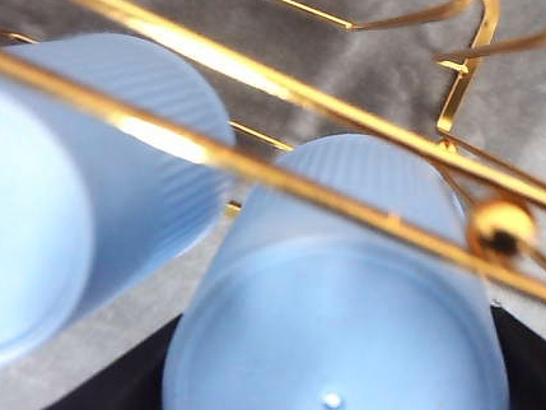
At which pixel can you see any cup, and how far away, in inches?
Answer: x=332, y=388, 3.6 inches
